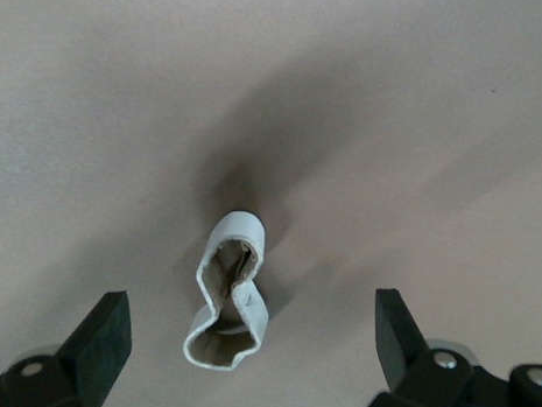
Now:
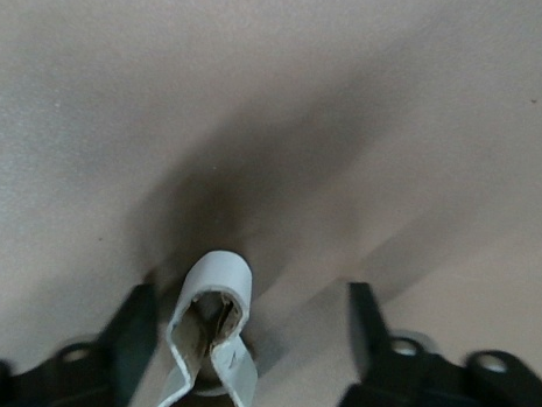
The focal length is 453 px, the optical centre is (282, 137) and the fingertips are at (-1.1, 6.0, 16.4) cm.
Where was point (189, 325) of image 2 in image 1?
[214, 272]
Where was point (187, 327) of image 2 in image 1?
[212, 272]
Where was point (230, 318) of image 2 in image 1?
[247, 264]
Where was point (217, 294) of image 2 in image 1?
[238, 243]
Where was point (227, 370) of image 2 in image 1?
[245, 306]
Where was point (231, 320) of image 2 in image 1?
[249, 265]
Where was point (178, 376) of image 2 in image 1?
[206, 312]
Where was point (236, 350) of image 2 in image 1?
[251, 293]
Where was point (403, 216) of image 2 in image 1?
[389, 184]
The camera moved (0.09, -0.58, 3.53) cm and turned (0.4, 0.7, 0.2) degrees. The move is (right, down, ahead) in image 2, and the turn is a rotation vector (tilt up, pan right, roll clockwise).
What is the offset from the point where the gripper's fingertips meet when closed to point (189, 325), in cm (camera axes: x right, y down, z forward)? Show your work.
Same point in image 1: (214, 272)
Lens distortion: small
Corrected for the turn = (214, 272) rotated by (-0.4, -0.7, -0.2) degrees = (209, 276)
Disparity in y = 276 − 325 = -49 px
Pixels from centre = 276 − 137 = 139 px
Depth = (focal length × move down − pixels from centre × move ahead) / disparity = (453 × (-0.58) − 139 × 3.53) / (-49) = (-262.74 − 490.67) / (-49) = -753.41 / (-49) = 15.4 cm
Right of the camera = (x − centre x) × depth / focal length = (189 − 282) × 15.4 / 453 = -3.2 cm
Down from the camera = (y − centre y) × depth / focal length = (325 − 137) × 15.4 / 453 = 6.4 cm
Offset = (right, down, depth) − fingertips = (-3.2, 6.4, 15.4) − (-1.1, 6.0, 16.4) = (-2.1, 0.4, -1.0) cm
Between the fingers? maybe
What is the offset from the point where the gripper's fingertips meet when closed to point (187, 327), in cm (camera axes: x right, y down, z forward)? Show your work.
Same point in image 1: (212, 272)
Lens distortion: small
Corrected for the turn = (212, 272) rotated by (-0.4, -0.7, -0.2) degrees = (207, 276)
Disparity in y = 276 − 327 = -51 px
Pixels from centre = 276 − 137 = 139 px
Depth = (focal length × move down − pixels from centre × move ahead) / disparity = (453 × (-0.58) − 139 × 3.53) / (-51) = (-262.74 − 490.67) / (-51) = -753.41 / (-51) = 14.8 cm
Right of the camera = (x − centre x) × depth / focal length = (187 − 282) × 14.8 / 453 = -3.1 cm
Down from the camera = (y − centre y) × depth / focal length = (327 − 137) × 14.8 / 453 = 6.2 cm
Offset = (right, down, depth) − fingertips = (-3.1, 6.2, 14.8) − (-1.1, 6.0, 16.4) = (-2.0, 0.2, -1.6) cm
Between the fingers? maybe
